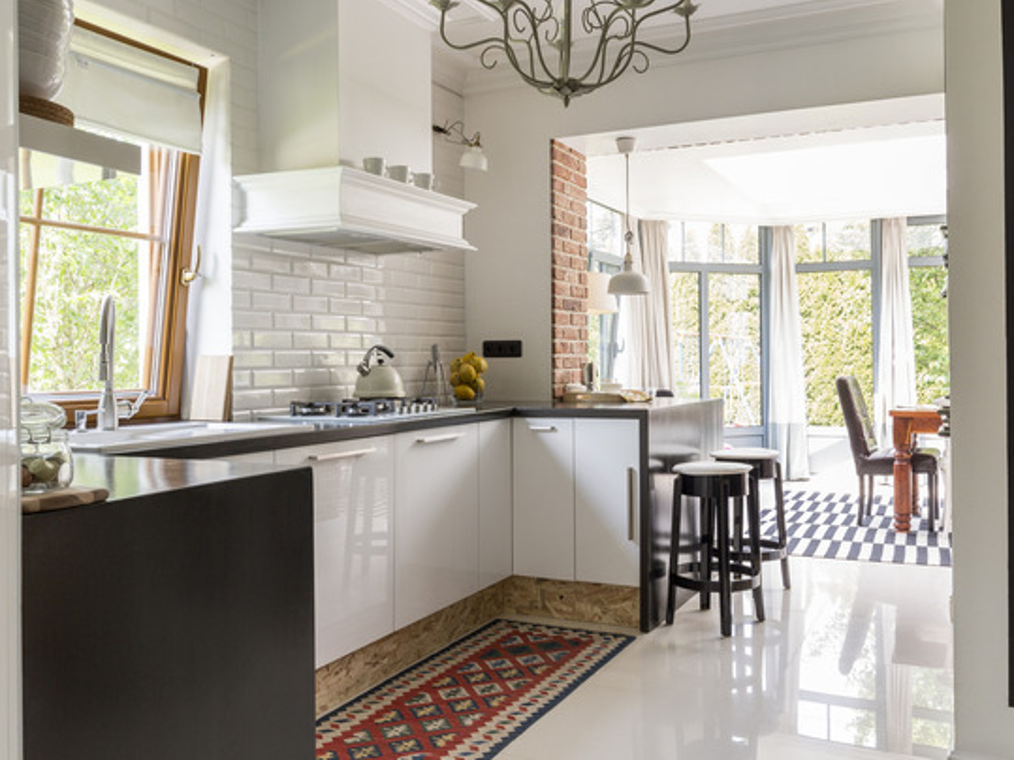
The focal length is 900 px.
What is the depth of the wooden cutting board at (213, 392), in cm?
327.3
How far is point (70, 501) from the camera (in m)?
1.255
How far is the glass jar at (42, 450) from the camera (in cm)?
136.9
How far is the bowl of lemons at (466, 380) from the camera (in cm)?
453.1
